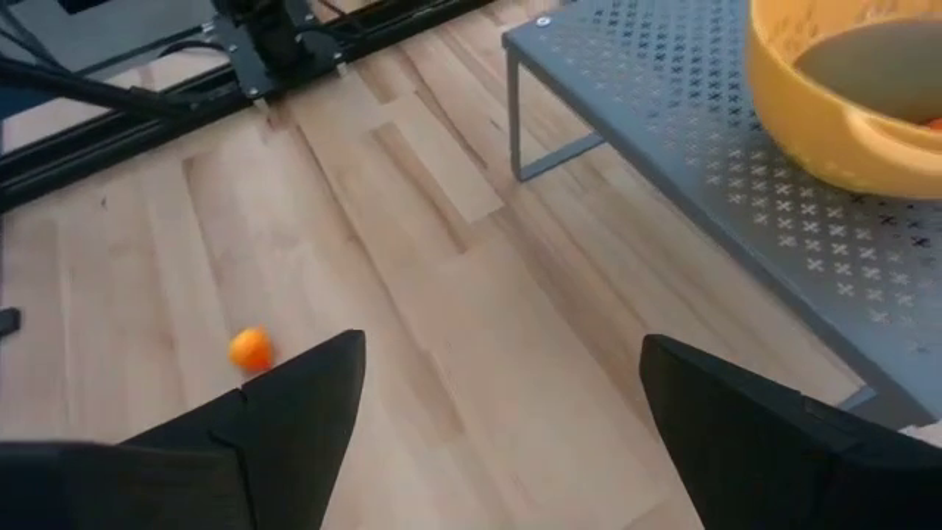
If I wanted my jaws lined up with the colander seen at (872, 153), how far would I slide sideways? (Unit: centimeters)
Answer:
Right: 12.8 centimeters
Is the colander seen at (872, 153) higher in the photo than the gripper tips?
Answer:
Yes
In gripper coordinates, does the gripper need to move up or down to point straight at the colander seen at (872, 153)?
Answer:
Up
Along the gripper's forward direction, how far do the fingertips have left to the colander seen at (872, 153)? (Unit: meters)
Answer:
0.069 meters
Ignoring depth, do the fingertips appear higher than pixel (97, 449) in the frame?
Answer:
Yes
